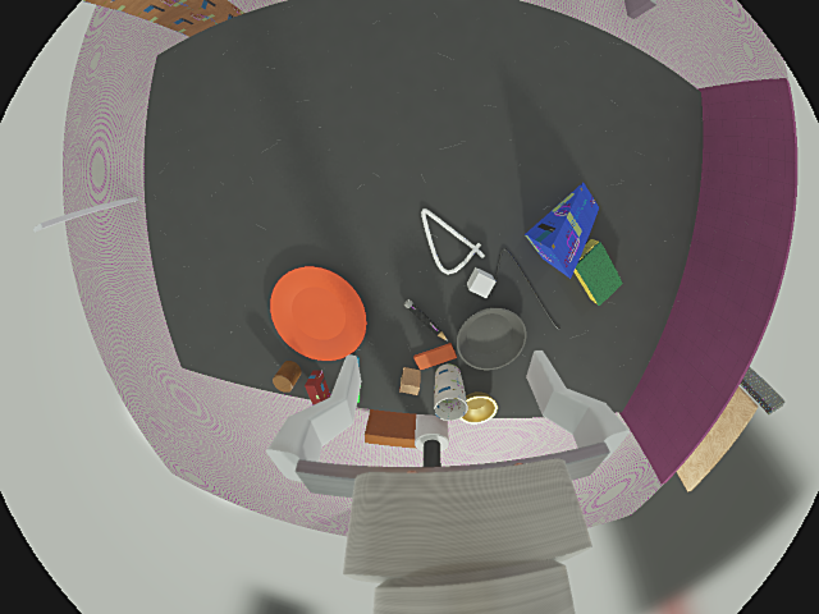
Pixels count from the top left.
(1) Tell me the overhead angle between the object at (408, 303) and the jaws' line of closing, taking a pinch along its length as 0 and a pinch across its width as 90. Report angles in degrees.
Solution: 47
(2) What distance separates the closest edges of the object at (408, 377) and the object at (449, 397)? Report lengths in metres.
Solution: 0.030
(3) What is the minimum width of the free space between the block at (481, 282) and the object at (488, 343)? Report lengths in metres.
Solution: 0.025
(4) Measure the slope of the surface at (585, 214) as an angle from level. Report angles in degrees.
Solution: 36
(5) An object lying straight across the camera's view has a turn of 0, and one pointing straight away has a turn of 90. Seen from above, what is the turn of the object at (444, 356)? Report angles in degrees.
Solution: 24
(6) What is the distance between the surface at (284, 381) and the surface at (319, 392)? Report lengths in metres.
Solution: 0.080
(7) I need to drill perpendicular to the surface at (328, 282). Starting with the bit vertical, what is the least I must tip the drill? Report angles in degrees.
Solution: 17
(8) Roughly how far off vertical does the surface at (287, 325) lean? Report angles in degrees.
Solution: 73
